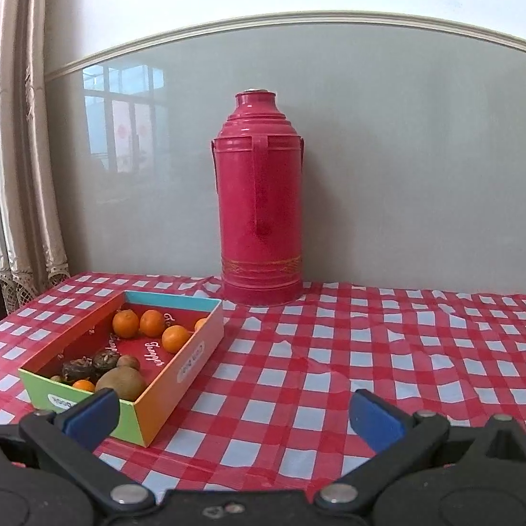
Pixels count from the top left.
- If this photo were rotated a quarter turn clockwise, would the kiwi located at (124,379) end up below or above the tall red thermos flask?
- above
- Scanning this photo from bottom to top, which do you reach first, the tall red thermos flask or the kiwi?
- the kiwi
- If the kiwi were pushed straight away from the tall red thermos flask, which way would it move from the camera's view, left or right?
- left
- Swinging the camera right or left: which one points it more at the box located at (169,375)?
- left
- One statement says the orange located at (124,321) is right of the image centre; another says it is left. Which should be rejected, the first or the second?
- the first
